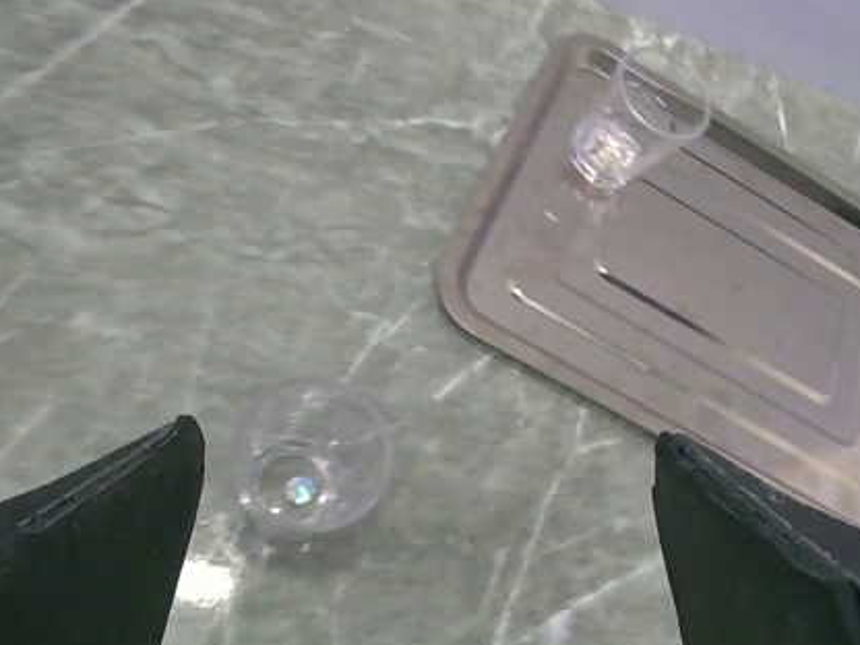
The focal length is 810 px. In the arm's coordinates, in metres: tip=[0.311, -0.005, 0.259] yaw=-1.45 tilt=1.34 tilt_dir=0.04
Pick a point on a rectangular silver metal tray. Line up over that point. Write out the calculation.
Rectangular silver metal tray: at (743, 309)
Going straight down, the gripper lands at: (264, 615)
Gap right in the picture ~ 0.280 m
Gap up in the picture ~ 0.205 m
Picture right, in the arm's axes = (cos(yaw), sin(yaw)) = (cos(-1.45), sin(-1.45)) = (0.121, -0.993)
Picture up, in the arm's axes = (-sin(yaw), cos(yaw)) = (0.993, 0.121)
Move = gap right * picture right + gap up * picture up = 0.280 * (0.121, -0.993) + 0.205 * (0.993, 0.121) = (0.237, -0.253) m
Goal = tip + move = (0.311, -0.005) + (0.237, -0.253) = (0.548, -0.258) m
Length of the move = sqrt(0.237**2 + (-0.253)**2) = 0.347 m
Lined up already (within 0.02 m)? 0.347 >= 0.02, so no
